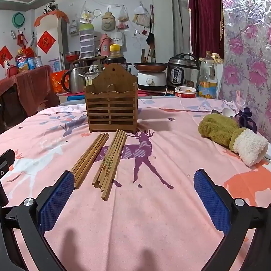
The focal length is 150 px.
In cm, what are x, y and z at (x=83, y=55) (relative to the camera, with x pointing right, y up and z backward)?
(-81.3, 124.3, -193.0)

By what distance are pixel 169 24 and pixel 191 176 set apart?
2.39m

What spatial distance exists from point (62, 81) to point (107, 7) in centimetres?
188.8

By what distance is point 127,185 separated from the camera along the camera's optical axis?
230 millimetres

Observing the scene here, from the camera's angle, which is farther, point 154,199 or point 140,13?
point 140,13

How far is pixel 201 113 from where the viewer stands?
529 millimetres

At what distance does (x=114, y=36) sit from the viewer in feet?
6.49

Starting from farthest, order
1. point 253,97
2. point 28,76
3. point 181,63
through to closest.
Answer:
point 28,76, point 181,63, point 253,97

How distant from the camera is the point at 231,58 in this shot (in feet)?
1.73

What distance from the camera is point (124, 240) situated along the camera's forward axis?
5.53 inches

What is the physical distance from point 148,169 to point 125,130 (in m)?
0.18

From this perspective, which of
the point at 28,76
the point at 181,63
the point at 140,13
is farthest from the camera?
the point at 140,13

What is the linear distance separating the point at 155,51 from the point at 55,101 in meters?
1.84

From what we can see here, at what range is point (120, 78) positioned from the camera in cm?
40.7

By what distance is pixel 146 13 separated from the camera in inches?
69.43

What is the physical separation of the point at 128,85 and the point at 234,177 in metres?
0.36

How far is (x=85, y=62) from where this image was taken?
1964 millimetres

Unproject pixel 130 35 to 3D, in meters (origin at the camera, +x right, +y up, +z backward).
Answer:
(-0.090, 1.673, -2.030)

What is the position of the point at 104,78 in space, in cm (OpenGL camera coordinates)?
(-9.4, 17.2, -41.2)

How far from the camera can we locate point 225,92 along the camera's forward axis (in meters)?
0.65

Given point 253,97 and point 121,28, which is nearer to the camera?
point 253,97

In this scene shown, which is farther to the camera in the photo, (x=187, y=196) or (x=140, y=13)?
(x=140, y=13)

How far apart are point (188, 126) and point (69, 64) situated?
2.57 meters
